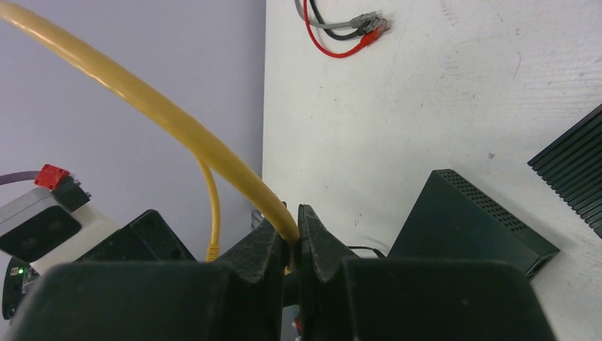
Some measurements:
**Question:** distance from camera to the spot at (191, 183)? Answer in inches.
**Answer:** ~27.9 inches.

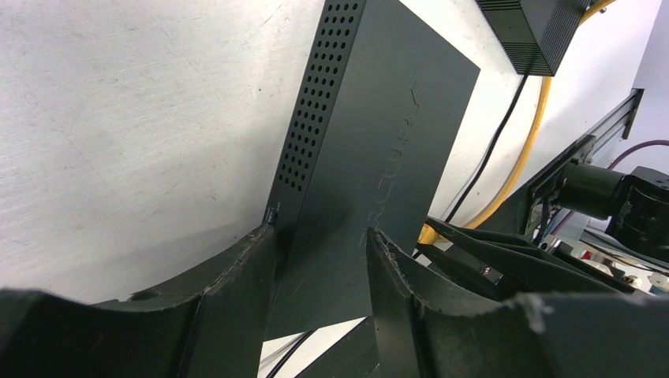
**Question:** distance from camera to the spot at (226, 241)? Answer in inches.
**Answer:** ~6.0 inches.

